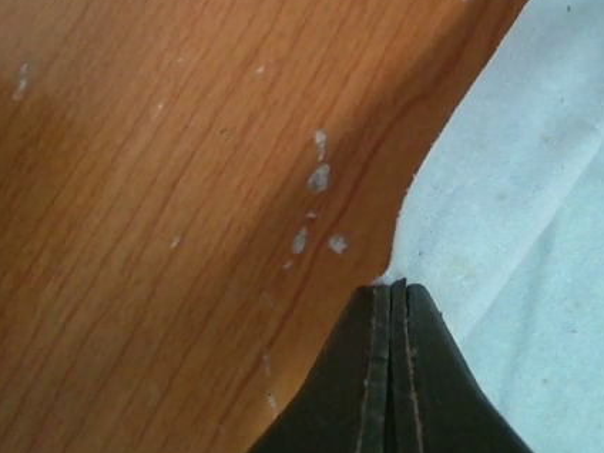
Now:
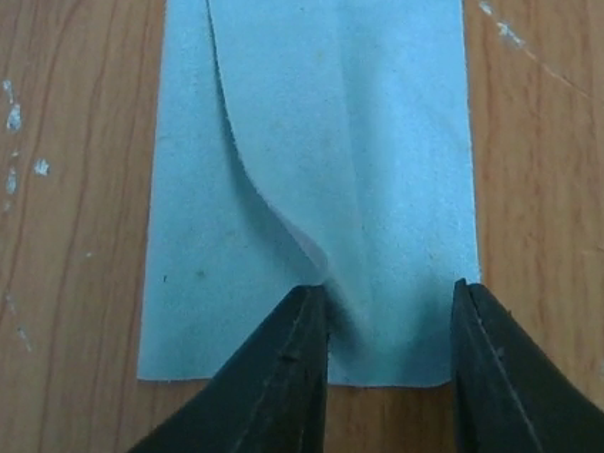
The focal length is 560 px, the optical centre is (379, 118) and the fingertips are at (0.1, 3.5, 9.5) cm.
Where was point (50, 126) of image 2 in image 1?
[359, 205]
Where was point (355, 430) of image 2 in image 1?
out of view
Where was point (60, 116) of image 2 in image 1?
[372, 202]
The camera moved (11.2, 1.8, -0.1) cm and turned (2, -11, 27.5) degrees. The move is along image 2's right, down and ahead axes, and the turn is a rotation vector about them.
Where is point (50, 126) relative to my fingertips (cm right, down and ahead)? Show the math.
Same point in image 1: (359, 205)
Lens distortion: small
Without the rotation = (359, 205) rotated by (-2, 11, -27.5) degrees = (512, 200)
Shift in x = 512 − 50 = 462 px
Pixels from centre = 512 − 379 = 133 px
Depth = (focal length × move right − pixels from centre × move ahead) ÷ shift = (560 × 11.2 − 133 × (-0.1)) ÷ 462 = (6272 − (-13.3)) ÷ 462 = 6285.3 ÷ 462 = 13.6 cm
Right of the camera = (x − centre x) × depth ÷ focal length = (50 − 379) × 13.6 ÷ 560 = -8.0 cm
Down from the camera = (y − centre y) × depth ÷ focal length = (126 − 118) × 13.6 ÷ 560 = 0.2 cm
Offset = (right, down, depth) − fingertips = (-8.0, 0.2, 13.6) − (0.1, 3.5, 9.5) = (-8.1, -3.3, 4.1) cm
Between the fingers? no
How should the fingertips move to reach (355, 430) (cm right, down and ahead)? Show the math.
Same point in image 1: out of view, so can't triangulate
Depth ≈ 10.1 cm
Right of the camera = (x − centre x) × depth ÷ focal length = (355 − 379) × 10.1 ÷ 560 = -0.4 cm
Down from the camera = (y − centre y) × depth ÷ focal length = (430 − 118) × 10.1 ÷ 560 = 5.6 cm
Offset = (right, down, depth) − fingertips = (-0.4, 5.6, 10.1) − (0.1, 3.5, 9.5) = (-0.5, 2.1, 0.6) cm
Between the fingers? no
